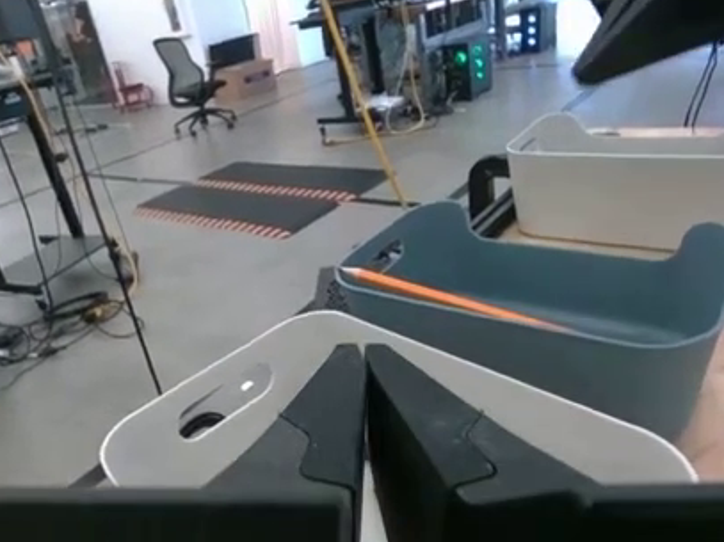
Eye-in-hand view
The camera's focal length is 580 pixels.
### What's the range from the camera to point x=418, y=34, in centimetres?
446.0 cm from the camera.

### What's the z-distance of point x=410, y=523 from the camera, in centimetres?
The depth is 7.6 cm.

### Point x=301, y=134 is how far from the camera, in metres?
Depth: 4.778 m.

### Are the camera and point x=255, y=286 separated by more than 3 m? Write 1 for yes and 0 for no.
0

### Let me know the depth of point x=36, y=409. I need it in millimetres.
It's 1839 mm away.

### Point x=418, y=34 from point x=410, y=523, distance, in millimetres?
About 4775 mm.

